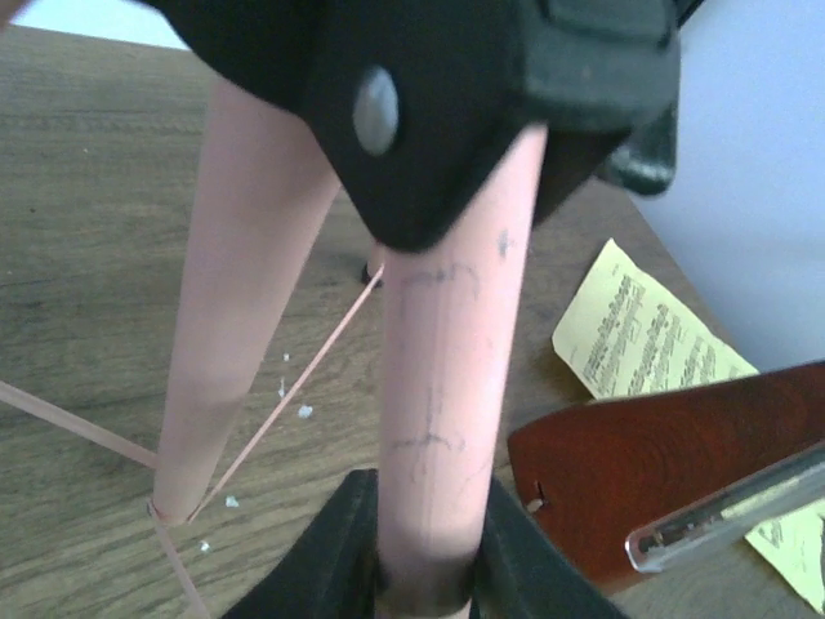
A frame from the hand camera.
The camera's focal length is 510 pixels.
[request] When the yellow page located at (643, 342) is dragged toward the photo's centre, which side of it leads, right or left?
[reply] left
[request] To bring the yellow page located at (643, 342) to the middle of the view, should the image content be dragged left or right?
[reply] left
